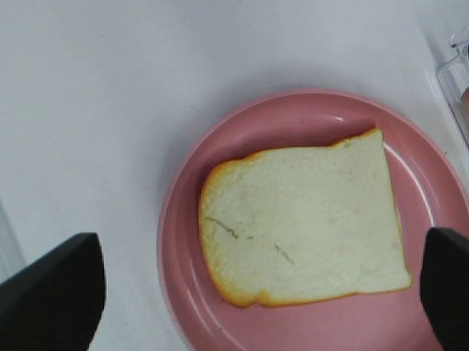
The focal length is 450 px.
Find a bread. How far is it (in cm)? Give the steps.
Pixel: (299, 223)
Endpoints: (201, 245), (394, 207)
Apparent span = sqrt((394 - 201)^2 + (245 - 207)^2) = 197 px
Real span ≈ 13.0 cm
Depth = focal length * real span / apparent span = 450 * 13.0 / 197 = 29.7 cm
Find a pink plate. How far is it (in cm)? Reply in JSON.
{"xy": [375, 338], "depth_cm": 31.2}
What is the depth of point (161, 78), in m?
0.32
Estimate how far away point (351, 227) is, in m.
0.30
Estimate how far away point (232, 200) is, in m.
0.29
